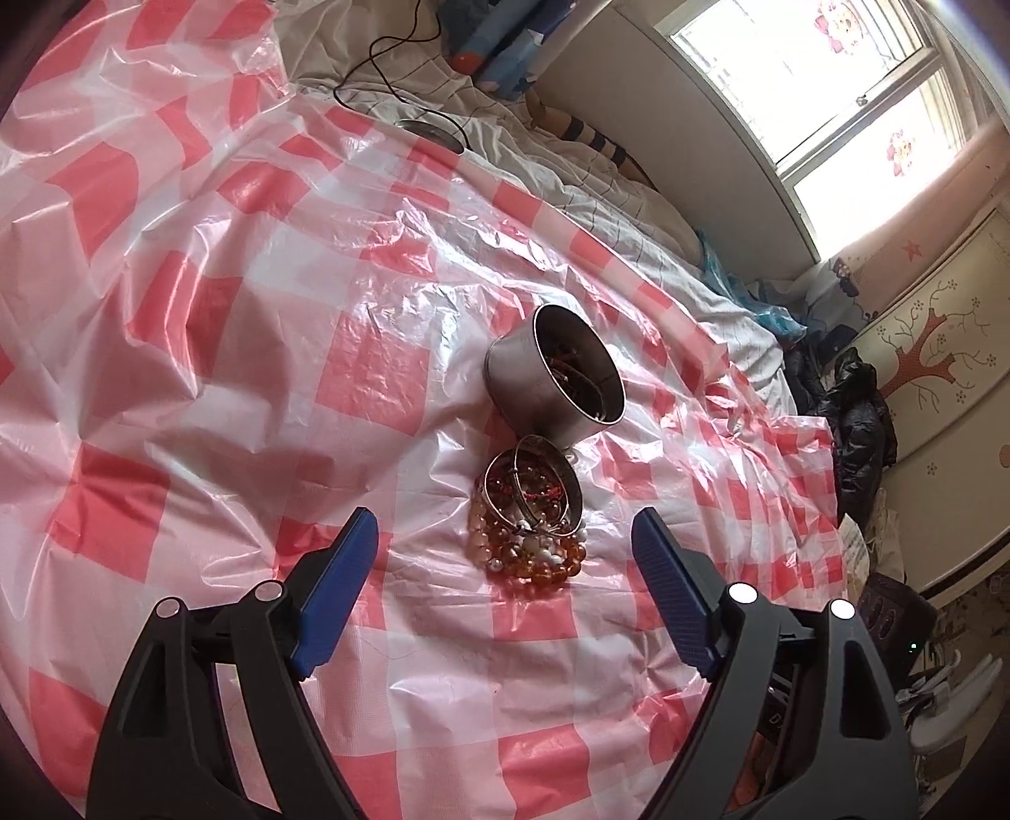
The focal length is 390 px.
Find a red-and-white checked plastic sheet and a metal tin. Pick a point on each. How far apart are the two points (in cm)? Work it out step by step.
Red-and-white checked plastic sheet: pixel (257, 294), depth ≈ 16.0 cm
Metal tin: pixel (541, 388), depth ≈ 23.8 cm
Offset across the image ≈ 15.2 cm
Depth offset = 23.8 − 16.0 = 7.8 cm
Distance = √(offset across the image² + depth offset²) = √(15.2² + 7.8²) = 17.1 cm
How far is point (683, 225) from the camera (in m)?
0.881
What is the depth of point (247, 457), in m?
0.139
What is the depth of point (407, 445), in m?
0.194
